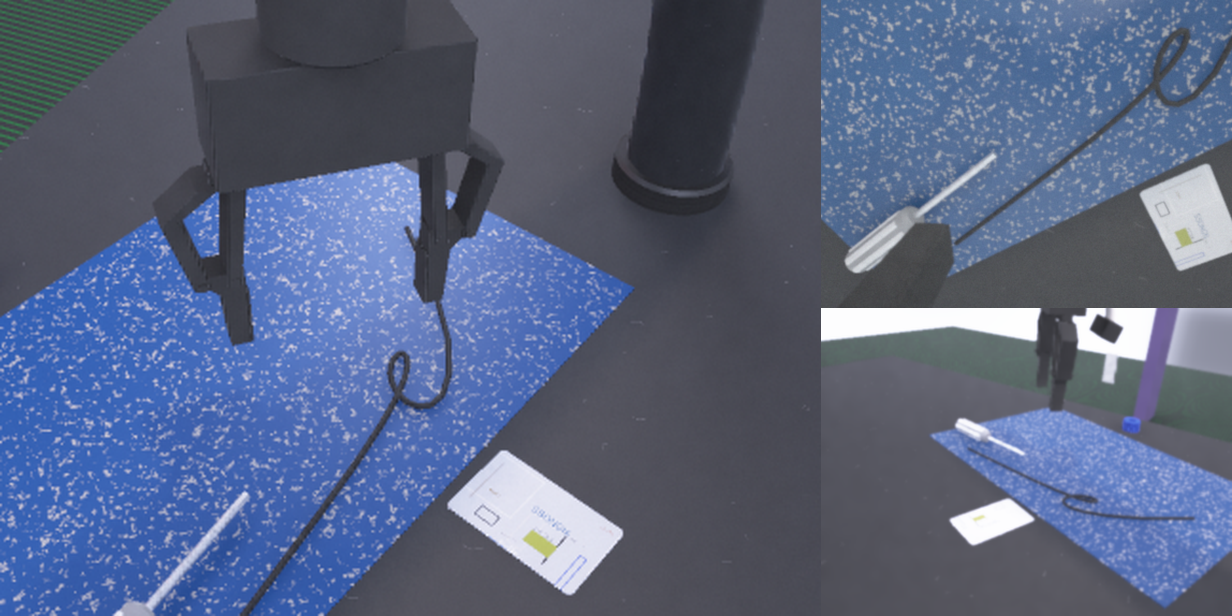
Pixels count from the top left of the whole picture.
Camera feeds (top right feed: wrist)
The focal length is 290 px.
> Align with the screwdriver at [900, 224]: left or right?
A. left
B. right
A
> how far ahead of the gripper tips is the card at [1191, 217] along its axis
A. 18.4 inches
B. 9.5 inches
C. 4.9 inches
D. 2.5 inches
C
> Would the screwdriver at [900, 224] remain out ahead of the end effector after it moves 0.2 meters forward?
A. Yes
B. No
B
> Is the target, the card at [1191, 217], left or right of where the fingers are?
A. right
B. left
A
